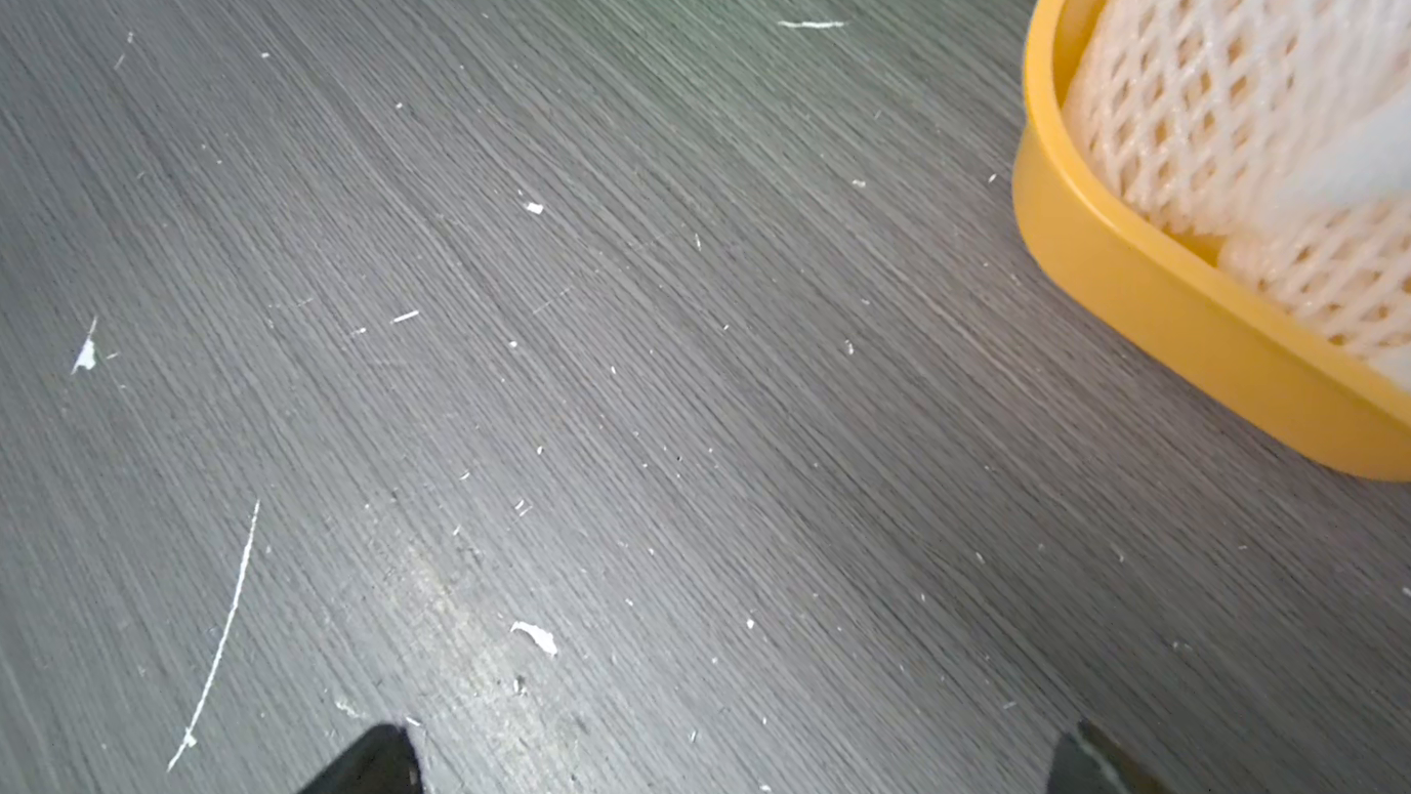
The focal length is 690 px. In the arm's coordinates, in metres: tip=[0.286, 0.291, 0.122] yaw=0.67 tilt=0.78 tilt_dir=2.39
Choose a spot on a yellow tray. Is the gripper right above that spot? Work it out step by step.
Yellow tray: at (1328, 406)
Where the gripper would land: (801, 675)
Gap right in the image ≈ 0.120 m
Gap up in the image ≈ 0.058 m
Image right, in the arm's axes = (cos(yaw), sin(yaw)) = (cos(0.67), sin(0.67)) = (0.784, 0.621)
Image up, in the arm's axes = (-sin(yaw), cos(yaw)) = (-0.621, 0.784)
Move = gap right × image right + gap up × image up = 0.120 × (0.784, 0.621) + 0.058 × (-0.621, 0.784) = (0.058, 0.120) m
Goal = tip + move = (0.286, 0.291) + (0.058, 0.120) = (0.344, 0.411) m
Distance to move = √(0.058² + 0.120²) = 0.133 m
Lined up (within 0.02 m)? 0.133 ≥ 0.02, so no
